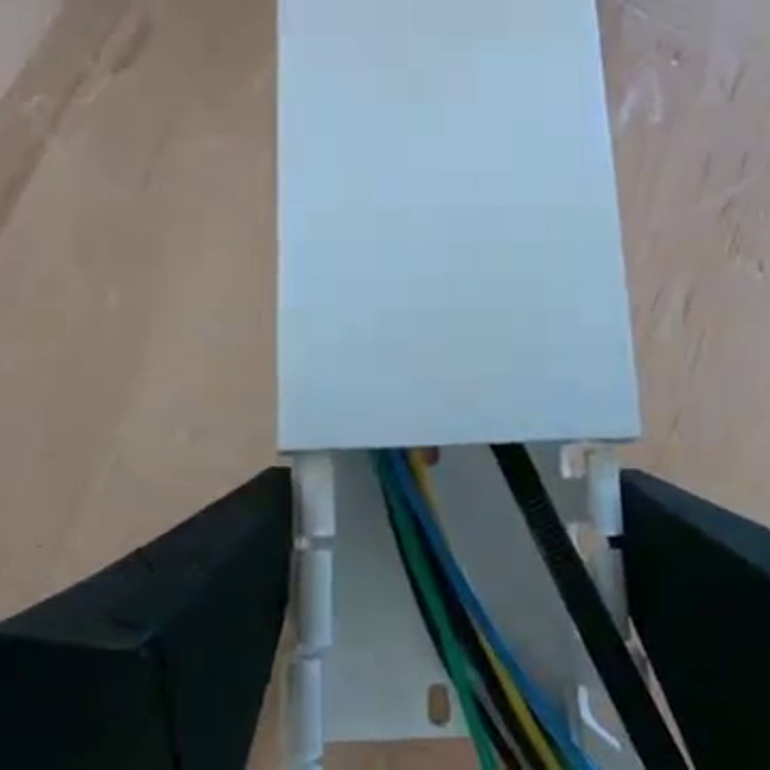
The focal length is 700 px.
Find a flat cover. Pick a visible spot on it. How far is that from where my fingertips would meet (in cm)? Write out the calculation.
Where the fingertips would meet: pixel (444, 513), depth ≈ 11.0 cm
Flat cover: pixel (450, 214), depth ≈ 10.0 cm
Forward = object depth - fingertip depth = 10.0 - 11.0 = -1.0 cm
Right of the fingertips ≈ 0.0 cm
Down from the fingertips ≈ -4.5 cm
Straight-line distance = √(forward² + right² + down²) = √((-1.0)² + 0.0² + (-4.5)²) = 4.6 cm
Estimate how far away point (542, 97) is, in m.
0.10
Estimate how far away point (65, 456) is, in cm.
14.1
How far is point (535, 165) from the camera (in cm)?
10.1
